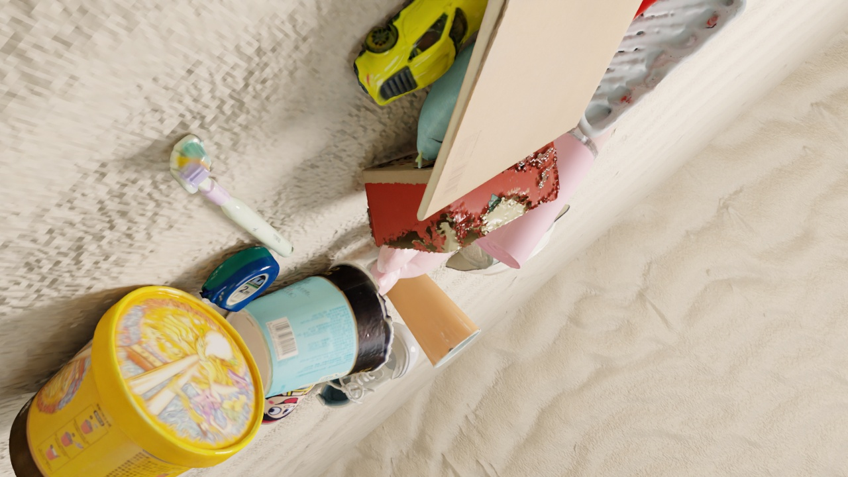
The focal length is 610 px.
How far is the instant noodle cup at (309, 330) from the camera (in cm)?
54.1
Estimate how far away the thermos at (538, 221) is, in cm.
65.7
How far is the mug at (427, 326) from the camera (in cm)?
80.4
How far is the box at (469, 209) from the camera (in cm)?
49.6
